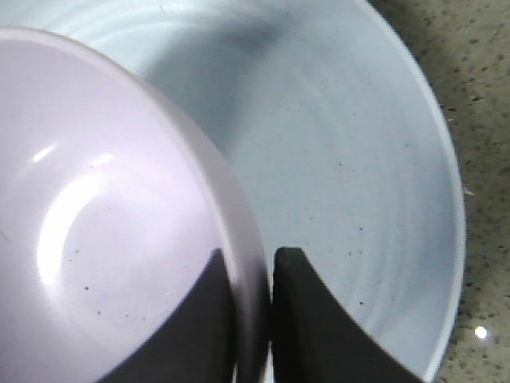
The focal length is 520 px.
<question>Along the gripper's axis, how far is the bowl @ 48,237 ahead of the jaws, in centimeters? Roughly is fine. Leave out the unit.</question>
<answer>5</answer>
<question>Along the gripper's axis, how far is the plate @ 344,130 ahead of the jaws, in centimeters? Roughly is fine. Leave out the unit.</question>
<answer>9</answer>
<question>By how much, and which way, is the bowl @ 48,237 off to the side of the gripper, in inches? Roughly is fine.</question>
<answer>left by 3</answer>
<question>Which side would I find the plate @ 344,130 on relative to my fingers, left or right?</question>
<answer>right</answer>
